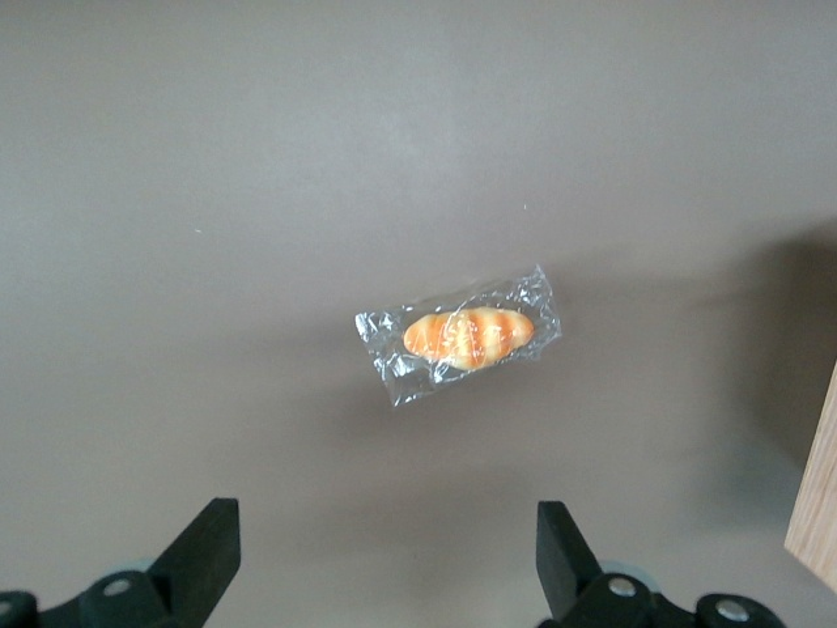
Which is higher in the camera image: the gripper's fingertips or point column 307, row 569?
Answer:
the gripper's fingertips
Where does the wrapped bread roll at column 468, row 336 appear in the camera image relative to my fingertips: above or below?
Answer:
above
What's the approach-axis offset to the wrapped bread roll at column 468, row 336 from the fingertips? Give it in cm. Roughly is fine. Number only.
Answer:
39
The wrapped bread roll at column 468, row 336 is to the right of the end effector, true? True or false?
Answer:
true
